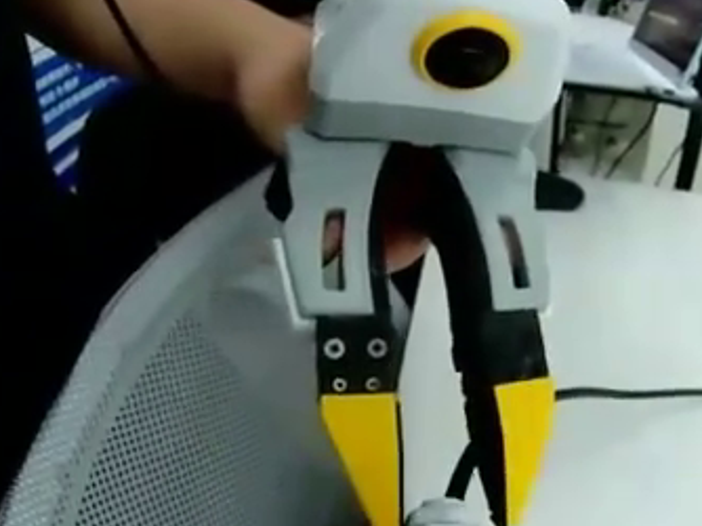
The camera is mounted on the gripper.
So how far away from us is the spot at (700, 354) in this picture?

28.8cm

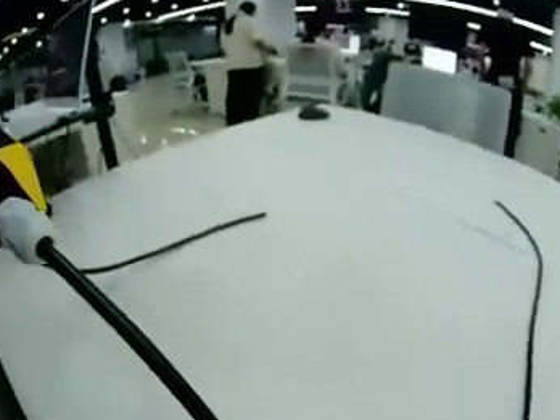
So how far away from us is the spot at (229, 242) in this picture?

42.0cm

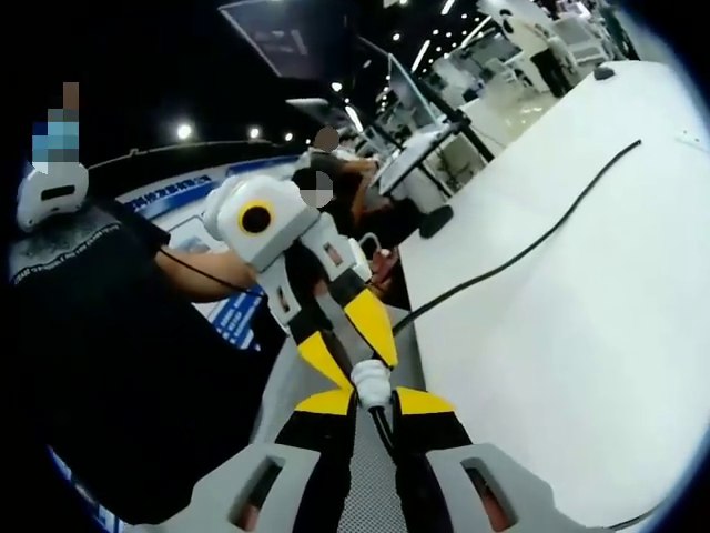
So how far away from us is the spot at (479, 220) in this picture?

41.0cm

